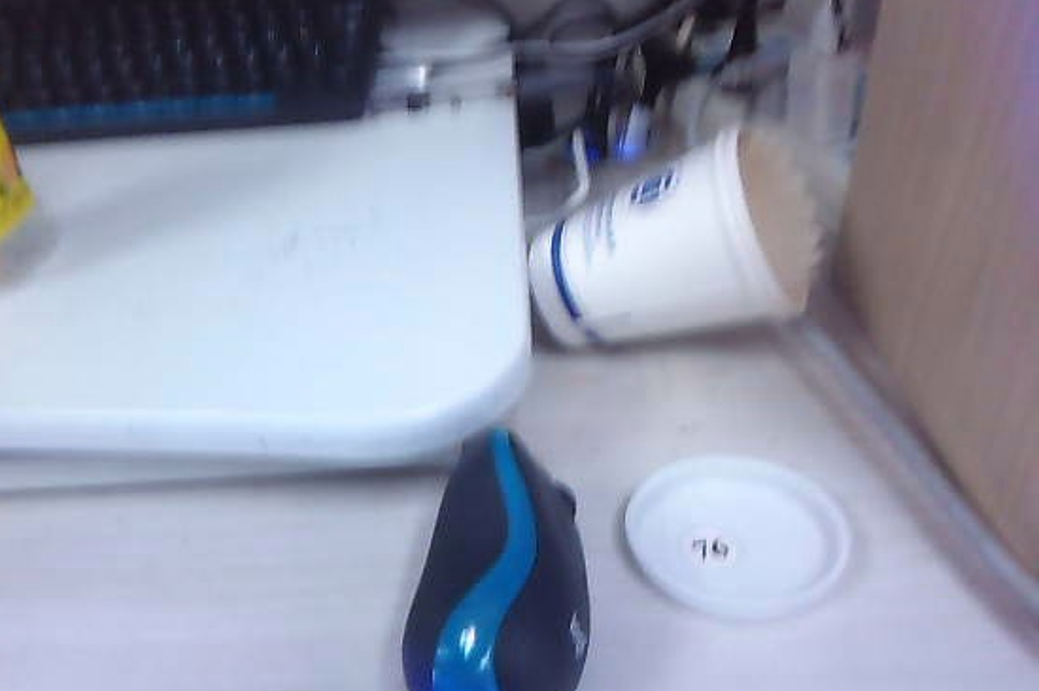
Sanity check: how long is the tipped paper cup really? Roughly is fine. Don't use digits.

eleven centimetres

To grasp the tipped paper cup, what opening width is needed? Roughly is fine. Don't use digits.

seven centimetres

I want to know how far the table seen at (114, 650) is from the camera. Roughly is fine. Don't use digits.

twenty-eight centimetres

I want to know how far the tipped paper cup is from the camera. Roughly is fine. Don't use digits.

thirty-one centimetres

